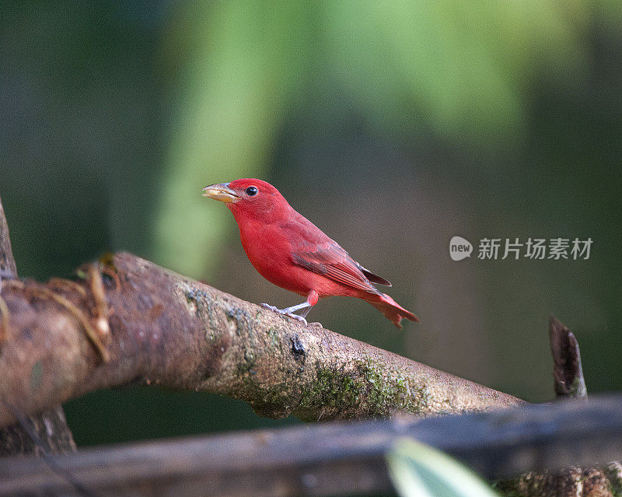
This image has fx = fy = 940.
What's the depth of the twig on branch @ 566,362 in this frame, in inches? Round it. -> 24 inches
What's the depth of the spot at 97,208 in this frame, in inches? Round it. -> 35 inches
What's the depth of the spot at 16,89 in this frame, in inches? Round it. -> 35 inches
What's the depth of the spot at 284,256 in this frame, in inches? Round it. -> 27 inches
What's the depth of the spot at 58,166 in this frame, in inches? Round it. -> 36 inches
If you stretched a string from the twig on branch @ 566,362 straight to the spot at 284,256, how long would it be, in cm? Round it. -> 21 centimetres
